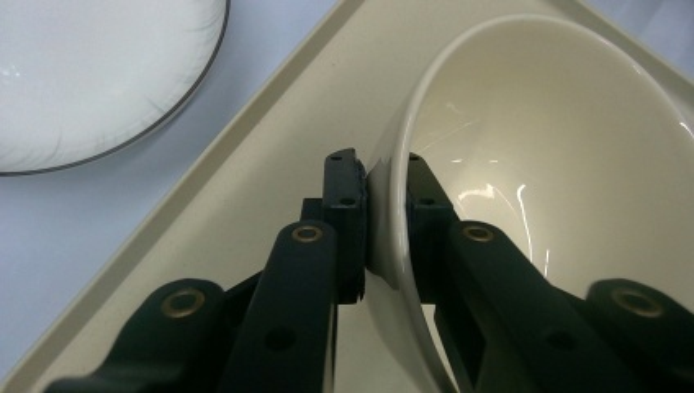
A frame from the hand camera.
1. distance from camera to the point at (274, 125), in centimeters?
19.9 centimeters
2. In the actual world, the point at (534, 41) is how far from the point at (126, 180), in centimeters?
19.3 centimeters
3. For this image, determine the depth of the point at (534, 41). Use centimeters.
10.4 centimeters
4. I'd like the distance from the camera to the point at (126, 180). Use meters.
0.185 meters
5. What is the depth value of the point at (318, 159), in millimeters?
199 millimeters
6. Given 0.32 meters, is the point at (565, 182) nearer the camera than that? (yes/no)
yes
